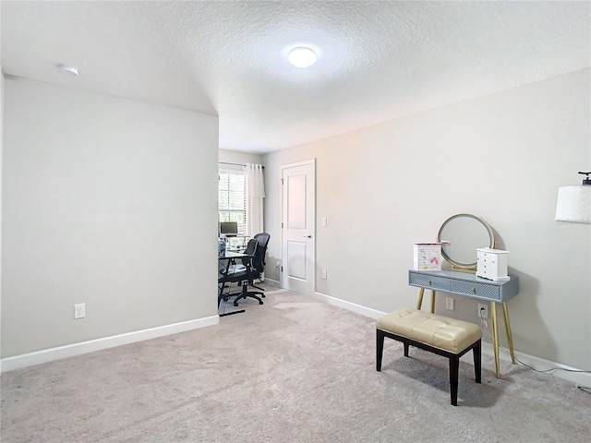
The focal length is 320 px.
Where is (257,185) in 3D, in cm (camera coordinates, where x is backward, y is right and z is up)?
(-569, -67, 64)

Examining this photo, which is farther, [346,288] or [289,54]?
[346,288]

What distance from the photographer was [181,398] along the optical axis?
2201 millimetres

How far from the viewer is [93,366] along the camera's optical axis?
8.67ft

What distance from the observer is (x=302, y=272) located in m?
5.06

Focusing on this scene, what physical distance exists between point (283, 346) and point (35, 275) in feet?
7.26

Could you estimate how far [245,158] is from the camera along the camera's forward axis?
5.70 m

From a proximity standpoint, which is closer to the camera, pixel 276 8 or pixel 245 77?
pixel 276 8

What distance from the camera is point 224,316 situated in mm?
3980

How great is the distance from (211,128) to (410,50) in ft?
7.48

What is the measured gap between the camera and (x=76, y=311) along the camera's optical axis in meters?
2.88

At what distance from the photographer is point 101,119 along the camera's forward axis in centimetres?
299

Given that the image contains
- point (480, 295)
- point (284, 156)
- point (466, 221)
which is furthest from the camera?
point (284, 156)

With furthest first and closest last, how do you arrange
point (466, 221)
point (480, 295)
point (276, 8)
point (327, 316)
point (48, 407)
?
point (327, 316) > point (466, 221) > point (480, 295) > point (48, 407) > point (276, 8)

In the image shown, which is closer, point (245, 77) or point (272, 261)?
point (245, 77)

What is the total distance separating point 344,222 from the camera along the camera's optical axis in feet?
14.2

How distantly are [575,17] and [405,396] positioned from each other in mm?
2497

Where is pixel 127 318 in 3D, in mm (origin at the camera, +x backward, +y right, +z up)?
(-3150, -1631, -948)

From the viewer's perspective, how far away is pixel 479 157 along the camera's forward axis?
299 cm

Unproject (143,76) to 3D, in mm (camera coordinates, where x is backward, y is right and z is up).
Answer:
(-2578, -1210, 1158)

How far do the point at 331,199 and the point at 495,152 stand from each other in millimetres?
2093

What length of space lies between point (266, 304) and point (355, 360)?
198cm

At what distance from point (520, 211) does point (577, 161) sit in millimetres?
529
